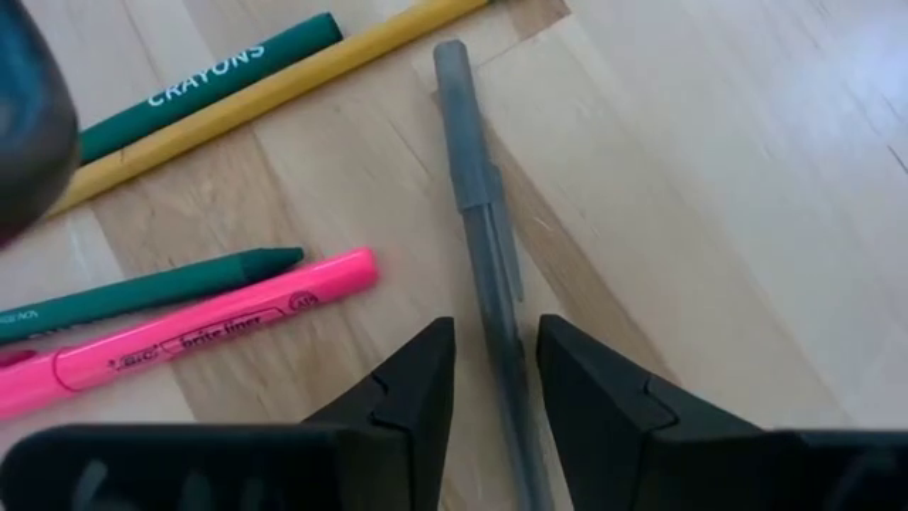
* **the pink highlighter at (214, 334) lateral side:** left
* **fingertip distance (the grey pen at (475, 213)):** 1.3 inches
